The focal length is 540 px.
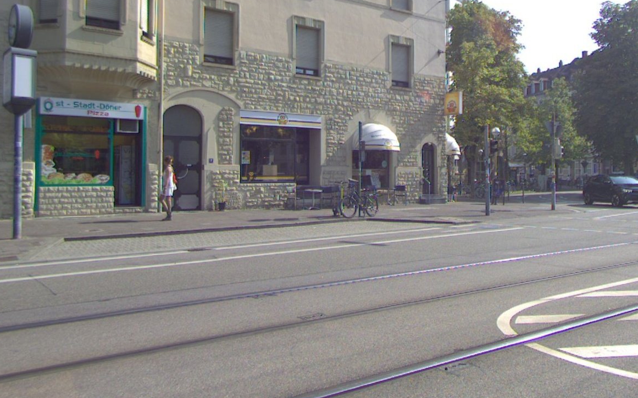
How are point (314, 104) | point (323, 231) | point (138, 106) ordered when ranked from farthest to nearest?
1. point (314, 104)
2. point (138, 106)
3. point (323, 231)

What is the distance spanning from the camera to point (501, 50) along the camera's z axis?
39.4 meters

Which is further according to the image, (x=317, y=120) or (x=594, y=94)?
(x=594, y=94)

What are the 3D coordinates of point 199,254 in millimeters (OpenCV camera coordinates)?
(-2379, 1046, 11066)

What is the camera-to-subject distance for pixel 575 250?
992 centimetres

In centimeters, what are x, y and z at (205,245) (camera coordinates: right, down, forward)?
(-264, 102, 1292)

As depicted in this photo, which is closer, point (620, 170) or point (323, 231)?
point (323, 231)

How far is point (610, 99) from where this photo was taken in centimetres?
3543

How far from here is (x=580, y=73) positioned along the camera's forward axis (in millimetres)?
35370

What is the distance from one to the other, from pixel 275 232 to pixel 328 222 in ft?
8.58

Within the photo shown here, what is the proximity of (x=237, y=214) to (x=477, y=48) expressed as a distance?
21186 millimetres

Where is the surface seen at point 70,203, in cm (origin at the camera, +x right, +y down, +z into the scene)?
(-761, 9, 1711)

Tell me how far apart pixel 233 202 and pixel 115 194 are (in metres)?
4.05

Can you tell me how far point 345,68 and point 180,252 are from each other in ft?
45.3

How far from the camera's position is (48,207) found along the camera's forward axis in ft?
55.0

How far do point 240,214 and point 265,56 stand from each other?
633 cm

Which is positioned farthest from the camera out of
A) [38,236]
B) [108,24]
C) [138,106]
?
[138,106]

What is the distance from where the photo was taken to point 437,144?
1018 inches

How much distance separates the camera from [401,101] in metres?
24.5

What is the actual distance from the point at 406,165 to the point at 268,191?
23.6ft

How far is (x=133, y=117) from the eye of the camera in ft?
59.1

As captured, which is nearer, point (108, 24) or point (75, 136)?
point (108, 24)

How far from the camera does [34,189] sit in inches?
652
